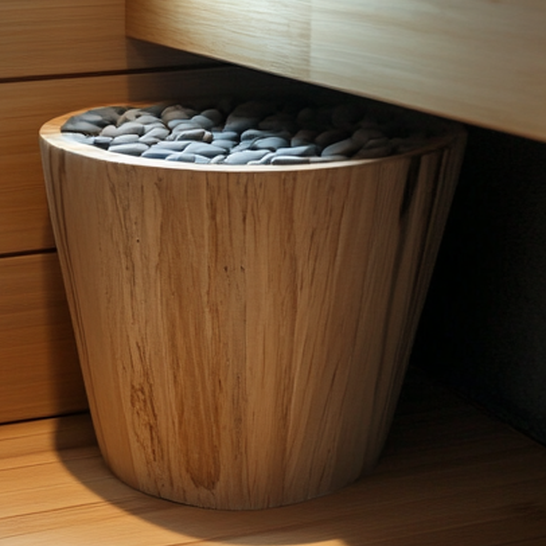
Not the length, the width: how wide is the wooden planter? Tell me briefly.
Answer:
The wooden planter has a width of 36 cm.
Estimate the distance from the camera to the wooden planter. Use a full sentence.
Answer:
From the viewpoint of this photo, the wooden planter is 174 cm away.
